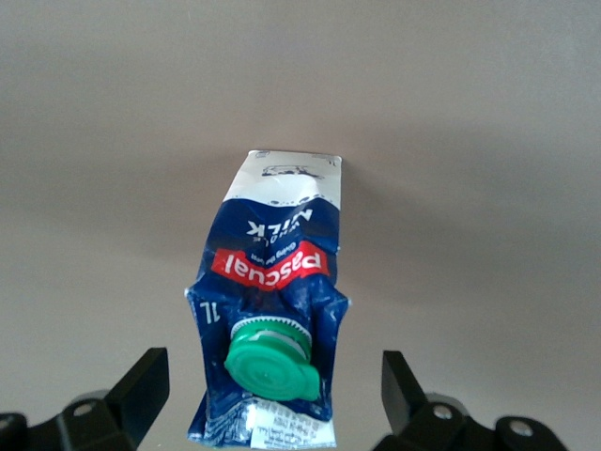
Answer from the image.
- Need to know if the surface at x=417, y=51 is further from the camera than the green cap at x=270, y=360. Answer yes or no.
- yes
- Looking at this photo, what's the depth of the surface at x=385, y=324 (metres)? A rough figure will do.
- 0.36 metres
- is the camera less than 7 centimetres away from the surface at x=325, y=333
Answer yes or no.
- no
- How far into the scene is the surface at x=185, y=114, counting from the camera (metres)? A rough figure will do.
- 0.28 metres
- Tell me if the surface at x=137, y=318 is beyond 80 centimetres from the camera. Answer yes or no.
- no
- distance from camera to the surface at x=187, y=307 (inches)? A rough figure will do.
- 14 inches
